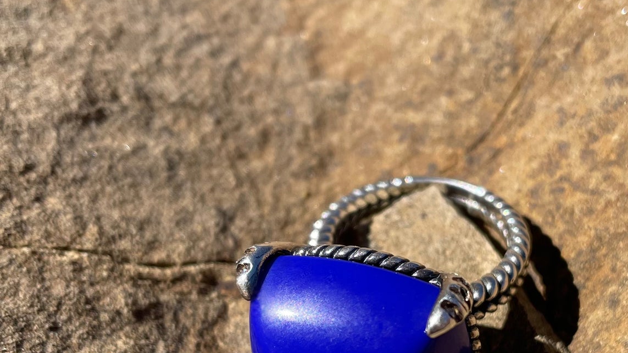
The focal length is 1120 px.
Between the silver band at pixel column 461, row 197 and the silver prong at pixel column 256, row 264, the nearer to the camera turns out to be the silver prong.
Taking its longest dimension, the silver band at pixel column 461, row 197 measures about 2.1 cm.
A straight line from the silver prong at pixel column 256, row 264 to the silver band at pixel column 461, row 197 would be 2.9 cm long.
